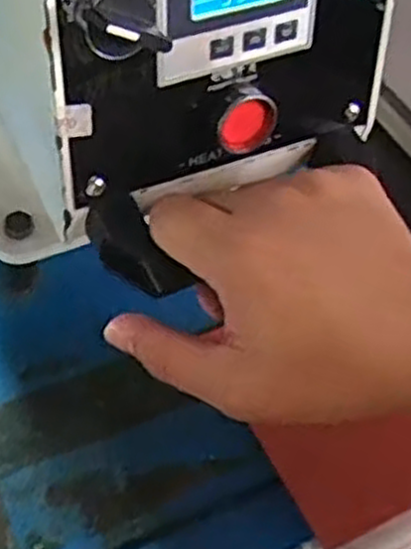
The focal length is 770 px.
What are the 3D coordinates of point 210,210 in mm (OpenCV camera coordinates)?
(2, -25, 302)

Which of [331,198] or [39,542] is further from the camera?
[39,542]

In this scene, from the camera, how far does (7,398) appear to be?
1.537ft

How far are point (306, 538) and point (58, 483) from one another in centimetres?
13.8

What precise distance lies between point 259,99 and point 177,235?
0.068 metres

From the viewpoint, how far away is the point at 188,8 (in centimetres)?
28.1

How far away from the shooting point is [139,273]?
32.5 centimetres

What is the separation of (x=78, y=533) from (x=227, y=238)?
0.224 metres

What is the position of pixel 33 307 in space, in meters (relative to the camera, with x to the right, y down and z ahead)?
(-0.114, 0.022, 0.506)

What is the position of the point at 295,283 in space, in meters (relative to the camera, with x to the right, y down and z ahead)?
(0.031, 0.002, 0.285)

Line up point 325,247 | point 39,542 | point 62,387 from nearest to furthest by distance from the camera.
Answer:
point 325,247
point 39,542
point 62,387

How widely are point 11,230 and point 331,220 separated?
22.0cm

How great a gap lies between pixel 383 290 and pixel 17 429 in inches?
10.17

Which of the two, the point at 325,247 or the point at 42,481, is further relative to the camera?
the point at 42,481

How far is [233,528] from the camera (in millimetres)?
448

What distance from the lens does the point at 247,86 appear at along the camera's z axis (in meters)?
0.321

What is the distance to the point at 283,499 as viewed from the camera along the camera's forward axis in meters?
0.459

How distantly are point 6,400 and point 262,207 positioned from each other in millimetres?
245

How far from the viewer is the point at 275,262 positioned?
28.4 cm

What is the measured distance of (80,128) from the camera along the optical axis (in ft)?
0.957

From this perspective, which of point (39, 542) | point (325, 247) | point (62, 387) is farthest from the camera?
point (62, 387)

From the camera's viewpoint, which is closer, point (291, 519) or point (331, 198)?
point (331, 198)

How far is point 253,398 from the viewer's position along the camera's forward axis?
303 millimetres
